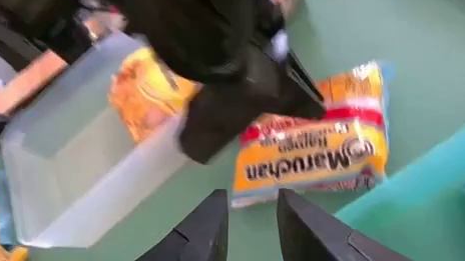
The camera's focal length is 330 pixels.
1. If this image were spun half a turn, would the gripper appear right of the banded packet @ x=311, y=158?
yes
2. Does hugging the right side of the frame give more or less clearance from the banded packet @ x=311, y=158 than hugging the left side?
less
